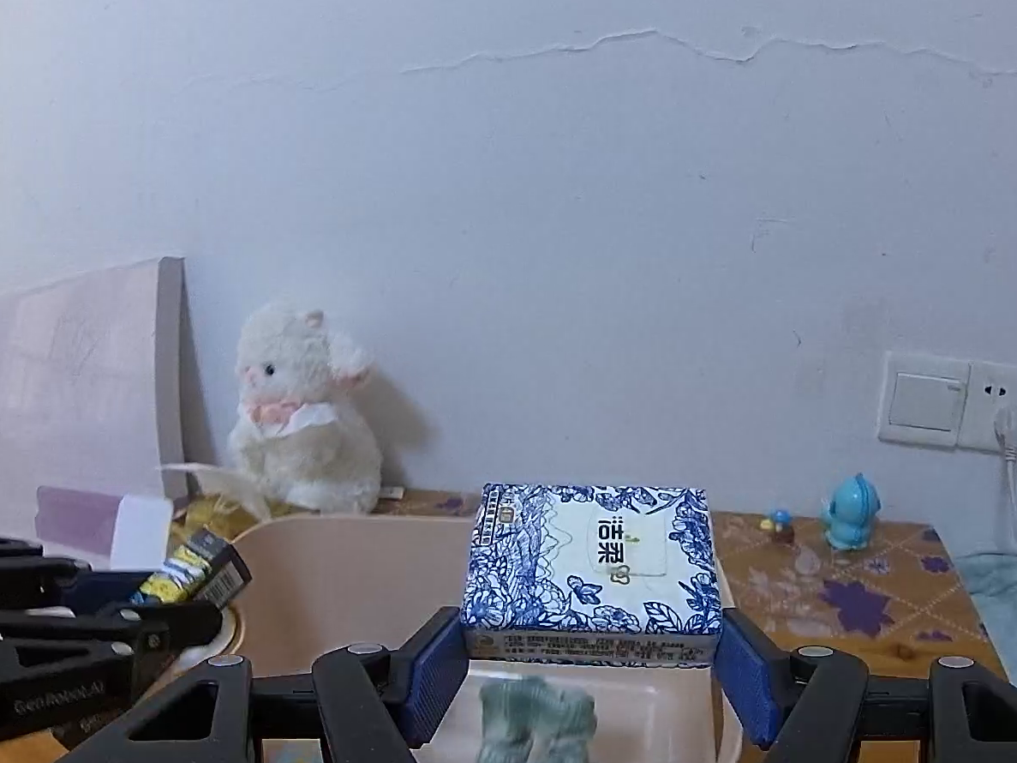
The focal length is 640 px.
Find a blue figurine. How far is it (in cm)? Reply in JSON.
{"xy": [852, 508], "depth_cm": 54.1}
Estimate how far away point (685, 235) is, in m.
0.539
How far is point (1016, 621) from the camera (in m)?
0.518
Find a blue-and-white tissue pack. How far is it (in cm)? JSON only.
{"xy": [595, 574], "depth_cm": 13.9}
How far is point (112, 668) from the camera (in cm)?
13.6
